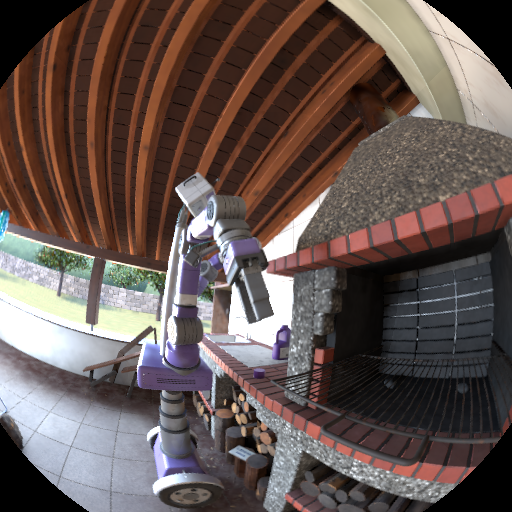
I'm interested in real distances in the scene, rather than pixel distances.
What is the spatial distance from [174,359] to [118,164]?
1.49 meters

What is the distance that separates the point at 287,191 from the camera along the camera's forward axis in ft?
5.13

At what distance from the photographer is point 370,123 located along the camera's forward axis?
2.093 ft

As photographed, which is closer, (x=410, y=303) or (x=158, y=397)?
(x=410, y=303)

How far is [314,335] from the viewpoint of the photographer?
539 millimetres

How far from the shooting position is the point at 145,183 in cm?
119.9

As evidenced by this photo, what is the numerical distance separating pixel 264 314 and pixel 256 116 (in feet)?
3.94

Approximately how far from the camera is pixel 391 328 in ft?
2.37

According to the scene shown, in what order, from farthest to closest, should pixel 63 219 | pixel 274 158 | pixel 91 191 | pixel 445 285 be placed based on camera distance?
pixel 63 219 → pixel 91 191 → pixel 274 158 → pixel 445 285

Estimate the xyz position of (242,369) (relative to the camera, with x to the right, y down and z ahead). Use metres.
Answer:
(-0.075, 0.634, 0.893)

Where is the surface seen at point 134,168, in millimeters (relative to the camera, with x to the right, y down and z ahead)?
(-990, -713, 1154)

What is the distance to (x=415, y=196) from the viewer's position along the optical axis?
1.030 feet

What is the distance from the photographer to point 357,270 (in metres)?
0.70

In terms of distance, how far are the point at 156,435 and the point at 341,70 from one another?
2515mm

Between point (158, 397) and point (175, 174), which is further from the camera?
point (158, 397)

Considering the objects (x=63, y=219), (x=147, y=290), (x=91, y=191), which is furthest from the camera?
(x=147, y=290)

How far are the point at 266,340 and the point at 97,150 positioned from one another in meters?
2.20

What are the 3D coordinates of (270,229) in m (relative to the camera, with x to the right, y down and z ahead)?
(0.151, -0.276, 1.901)

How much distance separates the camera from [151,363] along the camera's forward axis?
0.54 meters

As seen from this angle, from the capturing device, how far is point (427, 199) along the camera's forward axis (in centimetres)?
28.2

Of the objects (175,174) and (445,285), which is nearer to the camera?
(445,285)

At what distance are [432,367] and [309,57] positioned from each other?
170.6 cm

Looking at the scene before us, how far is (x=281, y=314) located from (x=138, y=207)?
1.59m
